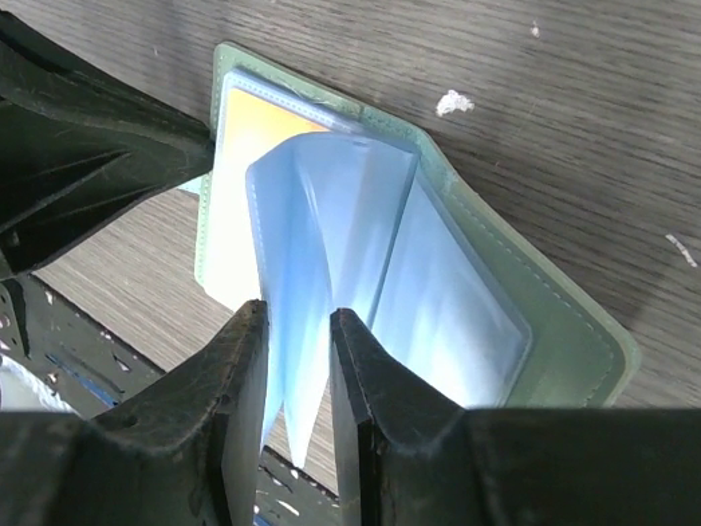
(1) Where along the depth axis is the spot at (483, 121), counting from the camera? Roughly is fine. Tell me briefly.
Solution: Approximately 15 centimeters.
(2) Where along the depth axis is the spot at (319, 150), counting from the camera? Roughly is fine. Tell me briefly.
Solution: Approximately 15 centimeters.
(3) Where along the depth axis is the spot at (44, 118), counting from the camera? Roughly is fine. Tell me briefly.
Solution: Approximately 15 centimeters.
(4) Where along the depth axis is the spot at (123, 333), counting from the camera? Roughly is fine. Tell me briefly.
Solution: Approximately 32 centimeters.
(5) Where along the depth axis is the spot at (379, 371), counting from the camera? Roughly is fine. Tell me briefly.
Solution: Approximately 10 centimeters.
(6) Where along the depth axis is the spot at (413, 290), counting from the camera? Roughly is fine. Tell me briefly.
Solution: Approximately 17 centimeters.
